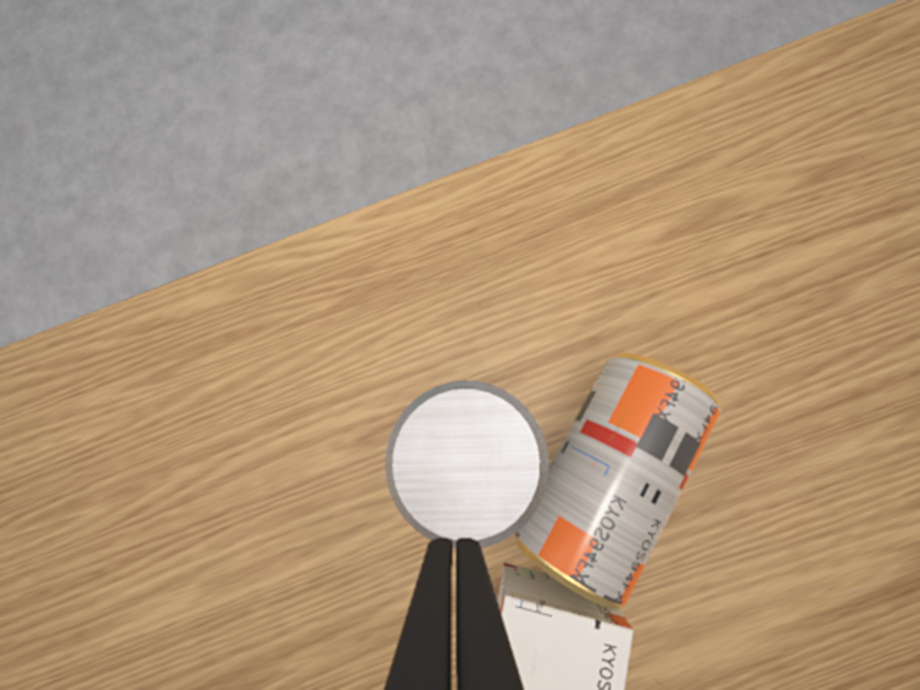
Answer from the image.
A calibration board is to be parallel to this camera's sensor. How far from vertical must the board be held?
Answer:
~78°
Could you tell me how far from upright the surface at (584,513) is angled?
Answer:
~69°
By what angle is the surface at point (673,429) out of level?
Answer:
~13°
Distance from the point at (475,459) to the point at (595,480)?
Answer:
~8.3 cm
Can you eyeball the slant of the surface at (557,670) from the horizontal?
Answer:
~0°
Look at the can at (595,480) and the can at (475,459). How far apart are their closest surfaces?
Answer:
~0.6 cm
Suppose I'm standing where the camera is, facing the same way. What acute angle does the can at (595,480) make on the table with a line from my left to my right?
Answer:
~60°
